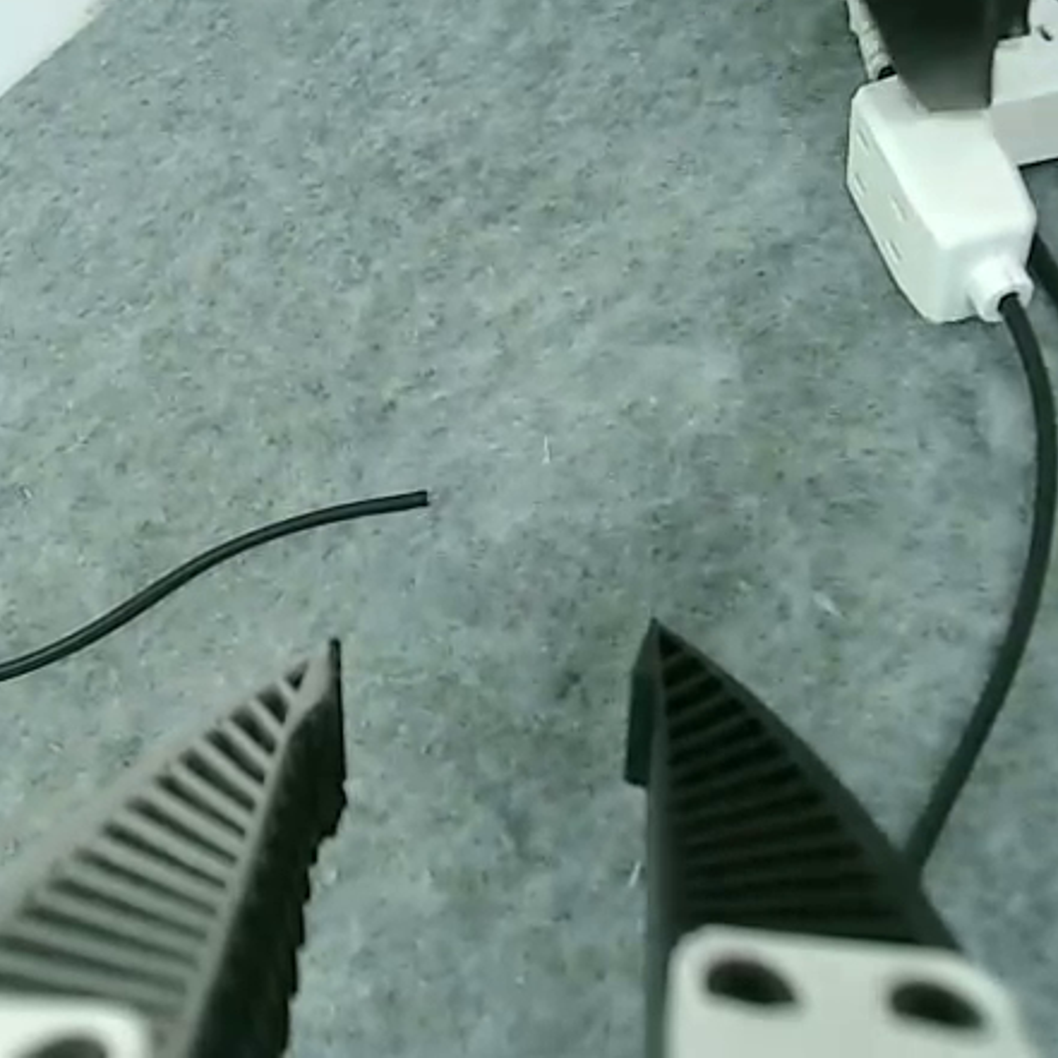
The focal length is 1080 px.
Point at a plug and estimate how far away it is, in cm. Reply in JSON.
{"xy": [944, 205], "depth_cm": 21.6}
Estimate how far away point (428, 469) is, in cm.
25.2
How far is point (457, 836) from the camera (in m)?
0.204
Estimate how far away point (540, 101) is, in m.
0.307
